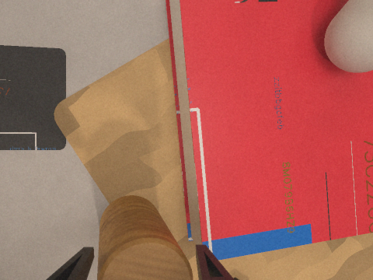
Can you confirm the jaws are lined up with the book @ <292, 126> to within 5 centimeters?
nope
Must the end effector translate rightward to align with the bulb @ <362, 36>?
yep
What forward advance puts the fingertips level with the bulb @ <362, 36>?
About 36 millimeters along the axis.
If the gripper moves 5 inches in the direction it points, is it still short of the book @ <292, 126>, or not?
nope
